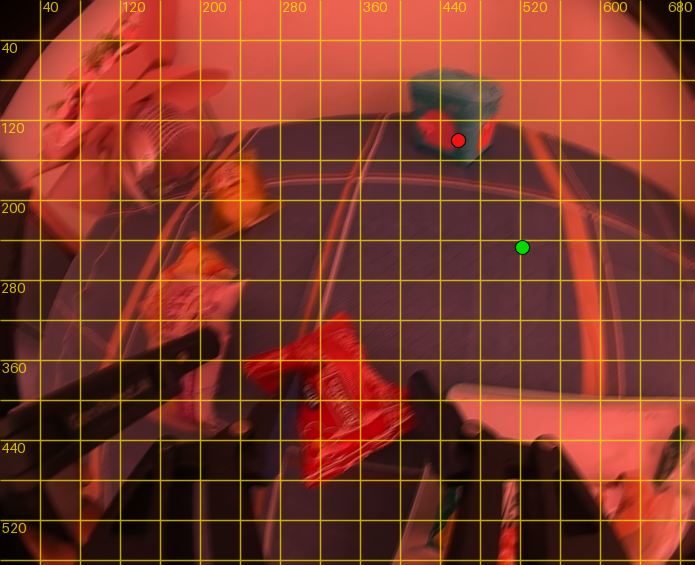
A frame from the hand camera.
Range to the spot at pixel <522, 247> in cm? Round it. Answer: ~17 centimetres
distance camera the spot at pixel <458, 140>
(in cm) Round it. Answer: ~20 centimetres
